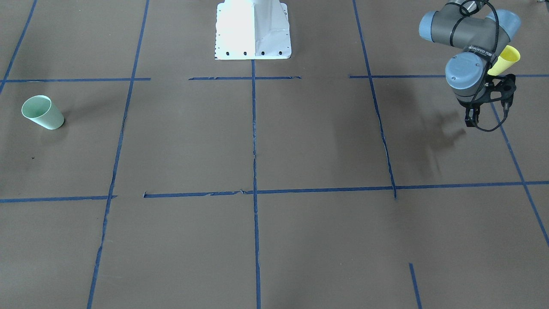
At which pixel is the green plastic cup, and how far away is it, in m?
(40, 109), 0.866 m
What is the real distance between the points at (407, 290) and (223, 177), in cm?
56.3
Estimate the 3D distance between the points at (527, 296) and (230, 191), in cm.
80.8
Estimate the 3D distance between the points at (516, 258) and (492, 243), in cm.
6.4
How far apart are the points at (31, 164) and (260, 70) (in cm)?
73.4
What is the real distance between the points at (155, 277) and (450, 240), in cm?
77.7
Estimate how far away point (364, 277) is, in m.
0.756
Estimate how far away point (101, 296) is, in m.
0.715
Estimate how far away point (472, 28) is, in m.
0.709
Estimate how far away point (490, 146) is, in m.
0.926
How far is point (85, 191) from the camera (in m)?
0.815
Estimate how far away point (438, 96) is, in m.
1.006
